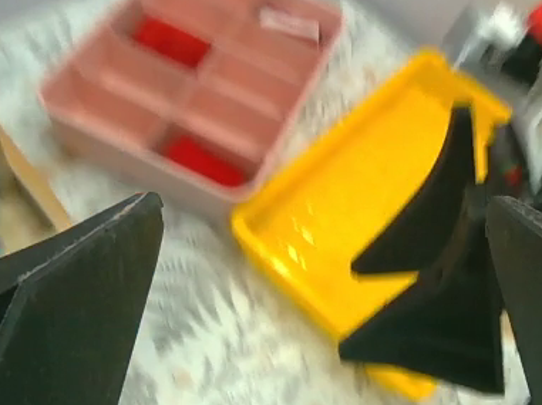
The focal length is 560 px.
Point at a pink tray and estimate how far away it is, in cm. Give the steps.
Position in the image: (97, 100)
Opposite edges: (96, 24), (292, 122)
Span in the image = √((292 - 96)² + (122 - 24)²) = 219 px
Real span ≈ 23.5 cm
Depth = focal length · real span / span in the image = 560 · 23.5 / 219 = 60.1 cm
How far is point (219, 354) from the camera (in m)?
0.529
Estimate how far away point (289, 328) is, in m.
0.559
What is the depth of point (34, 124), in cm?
60.7
